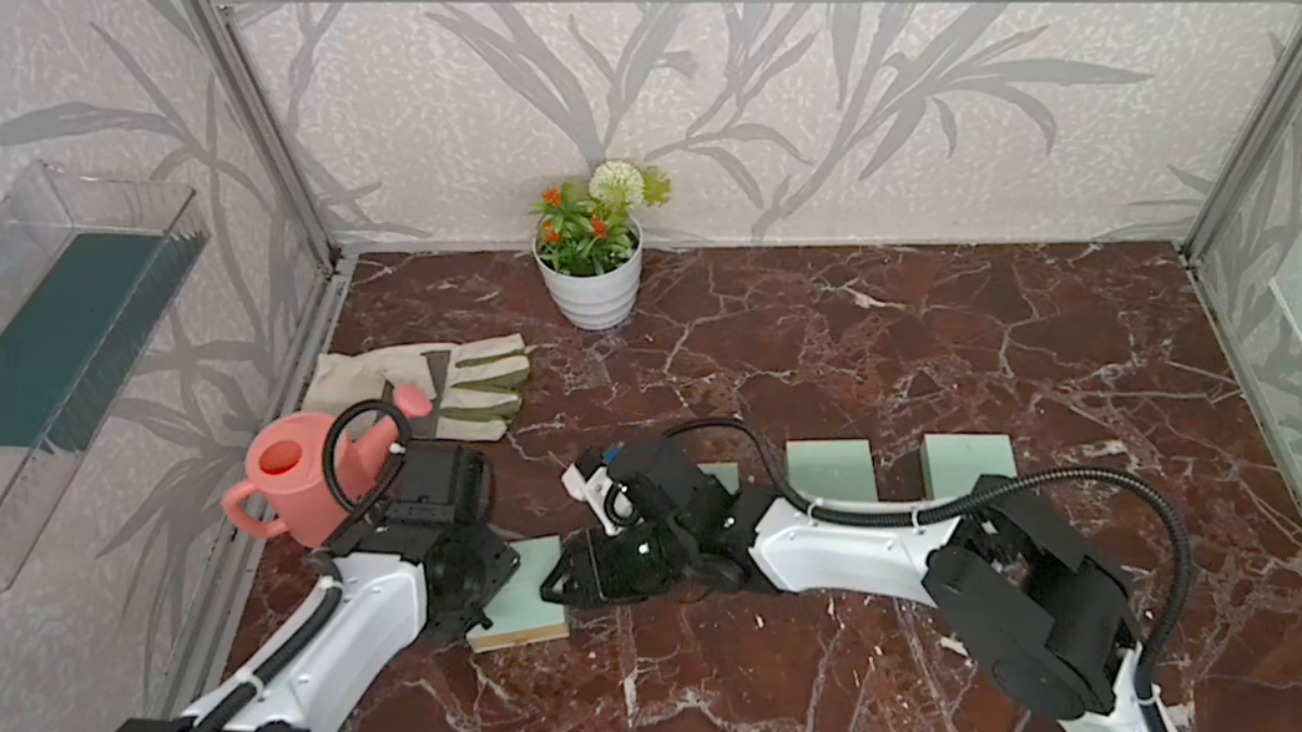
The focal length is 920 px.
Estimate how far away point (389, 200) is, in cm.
121.5
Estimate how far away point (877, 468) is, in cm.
101.7
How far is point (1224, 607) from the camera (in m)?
0.917
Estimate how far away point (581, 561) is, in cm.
80.7
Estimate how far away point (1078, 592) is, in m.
0.563
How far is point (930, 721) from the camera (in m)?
0.849
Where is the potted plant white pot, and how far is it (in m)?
(589, 238), 1.024 m
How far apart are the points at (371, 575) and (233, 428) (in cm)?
57.4
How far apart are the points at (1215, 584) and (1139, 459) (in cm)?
15.2
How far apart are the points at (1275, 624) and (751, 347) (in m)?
0.622
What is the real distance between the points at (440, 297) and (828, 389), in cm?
51.4
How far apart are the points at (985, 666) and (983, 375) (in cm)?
57.9
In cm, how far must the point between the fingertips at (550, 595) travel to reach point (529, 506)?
13.9
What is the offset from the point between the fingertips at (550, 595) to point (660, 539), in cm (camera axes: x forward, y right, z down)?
-8.8, 11.1, -7.4
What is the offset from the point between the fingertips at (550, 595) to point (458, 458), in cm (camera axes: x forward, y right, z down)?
-14.5, -4.6, -15.2
